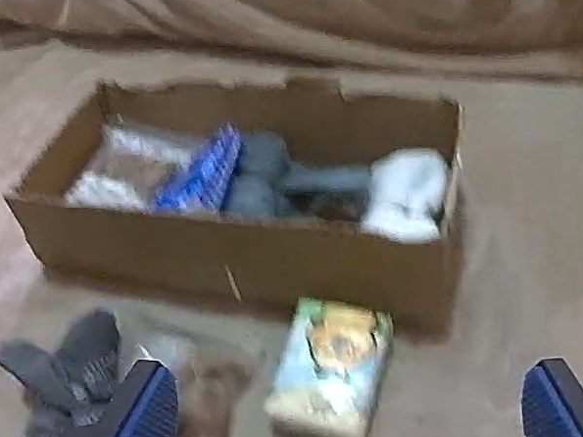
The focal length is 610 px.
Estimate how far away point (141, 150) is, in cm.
37.9
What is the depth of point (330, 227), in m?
0.271
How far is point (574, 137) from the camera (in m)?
0.433
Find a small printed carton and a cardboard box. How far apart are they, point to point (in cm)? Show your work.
Small printed carton: at (330, 373), depth ≈ 27.3 cm
Cardboard box: at (240, 252), depth ≈ 29.5 cm
Difference in the image plane ≈ 7.1 cm
Depth difference = 29.5 − 27.3 = 2.2 cm
Total distance = √(difference in the image plane² + depth difference²) = √(7.1² + 2.2²) = 7.4 cm
